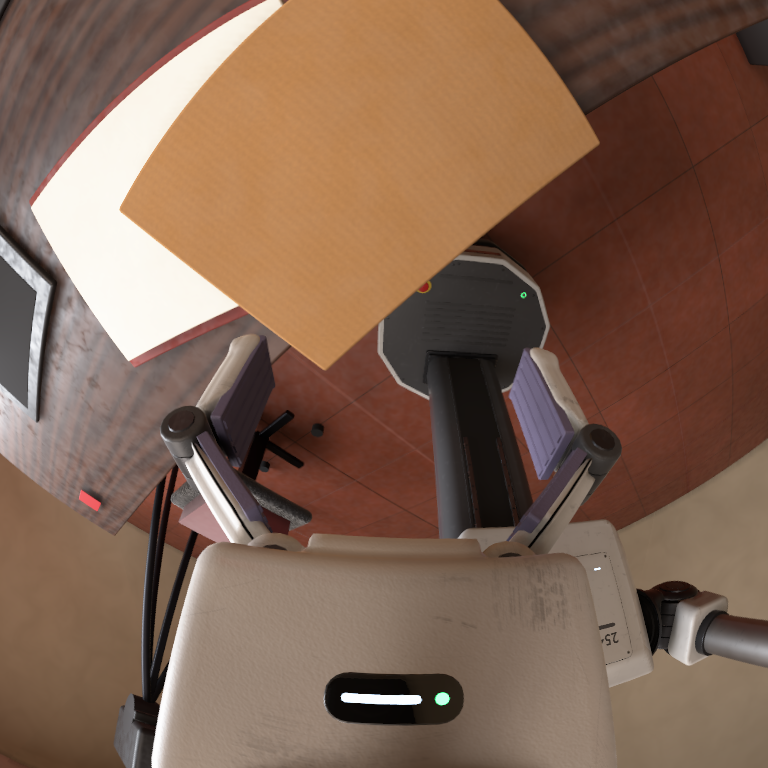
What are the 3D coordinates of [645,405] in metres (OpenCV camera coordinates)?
(1.433, 0.118, 1.599)

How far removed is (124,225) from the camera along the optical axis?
35.9cm

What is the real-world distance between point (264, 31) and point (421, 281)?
0.332 metres

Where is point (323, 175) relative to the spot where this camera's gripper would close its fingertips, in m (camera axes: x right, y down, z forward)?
(-0.065, -0.204, 0.181)

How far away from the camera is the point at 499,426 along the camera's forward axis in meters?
0.895

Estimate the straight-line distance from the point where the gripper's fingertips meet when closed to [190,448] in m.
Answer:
0.079

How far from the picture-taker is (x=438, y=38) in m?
0.233

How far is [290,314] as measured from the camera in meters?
0.409

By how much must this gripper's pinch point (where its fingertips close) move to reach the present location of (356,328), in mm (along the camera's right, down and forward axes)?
(-37, -60, 294)

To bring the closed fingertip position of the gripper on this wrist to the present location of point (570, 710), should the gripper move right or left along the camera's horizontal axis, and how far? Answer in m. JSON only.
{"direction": "right", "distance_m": 0.023}

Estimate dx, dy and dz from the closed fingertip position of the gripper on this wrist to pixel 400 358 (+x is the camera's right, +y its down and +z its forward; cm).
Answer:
(4.9, -7.5, 102.3)

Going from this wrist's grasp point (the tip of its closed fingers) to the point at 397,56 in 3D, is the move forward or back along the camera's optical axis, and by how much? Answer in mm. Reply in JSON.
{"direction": "forward", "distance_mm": 108}

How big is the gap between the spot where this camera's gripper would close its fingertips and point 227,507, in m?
0.081

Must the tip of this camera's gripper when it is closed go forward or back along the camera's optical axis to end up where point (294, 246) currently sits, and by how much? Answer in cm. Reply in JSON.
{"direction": "forward", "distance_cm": 22.4}

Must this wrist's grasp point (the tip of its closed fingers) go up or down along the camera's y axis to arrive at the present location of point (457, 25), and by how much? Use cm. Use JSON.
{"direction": "up", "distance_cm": 34.9}

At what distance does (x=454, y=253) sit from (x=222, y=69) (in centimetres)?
32.6

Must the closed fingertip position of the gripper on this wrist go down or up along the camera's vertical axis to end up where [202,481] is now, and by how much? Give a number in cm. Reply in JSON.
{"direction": "down", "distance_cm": 3.3}

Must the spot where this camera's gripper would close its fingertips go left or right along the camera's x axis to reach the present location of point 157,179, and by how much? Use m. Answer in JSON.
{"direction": "left", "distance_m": 0.248}

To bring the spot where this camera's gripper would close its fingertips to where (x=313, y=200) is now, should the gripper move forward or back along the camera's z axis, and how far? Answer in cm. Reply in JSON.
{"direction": "forward", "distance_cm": 19.6}

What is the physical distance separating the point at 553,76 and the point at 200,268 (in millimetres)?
453
